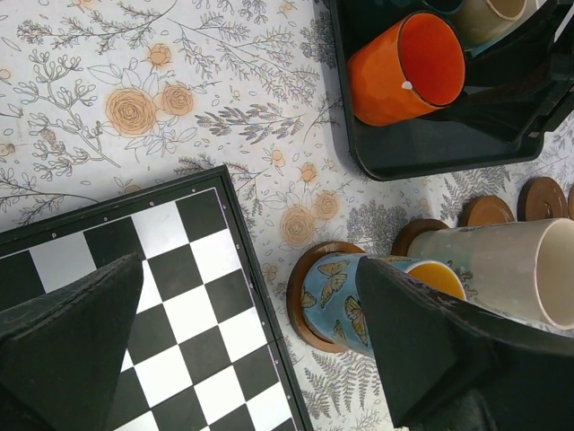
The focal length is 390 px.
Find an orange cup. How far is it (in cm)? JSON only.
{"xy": [423, 47], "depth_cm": 37.1}
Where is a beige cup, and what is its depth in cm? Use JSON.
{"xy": [521, 262], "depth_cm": 30.9}
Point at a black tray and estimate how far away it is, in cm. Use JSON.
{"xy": [419, 147], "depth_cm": 45.4}
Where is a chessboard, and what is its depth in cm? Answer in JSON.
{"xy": [207, 379], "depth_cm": 30.9}
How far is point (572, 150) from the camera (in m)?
0.607
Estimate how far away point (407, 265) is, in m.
0.277
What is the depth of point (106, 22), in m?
0.305
